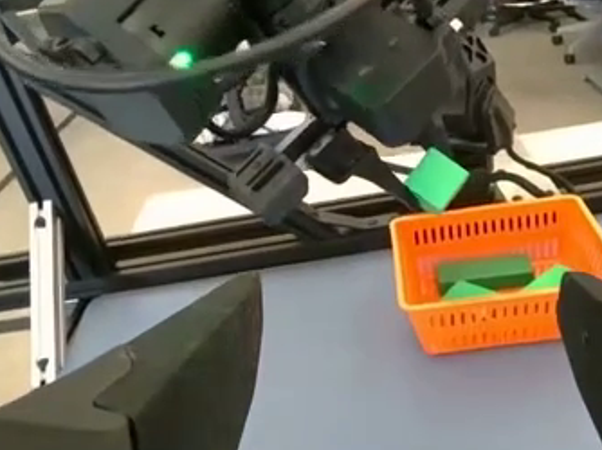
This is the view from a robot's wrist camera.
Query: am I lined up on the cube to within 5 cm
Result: No
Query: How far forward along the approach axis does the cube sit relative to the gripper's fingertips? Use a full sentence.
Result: The forward offset of the cube from the gripper's fingertips along the gripper's axis is 24.8 cm.
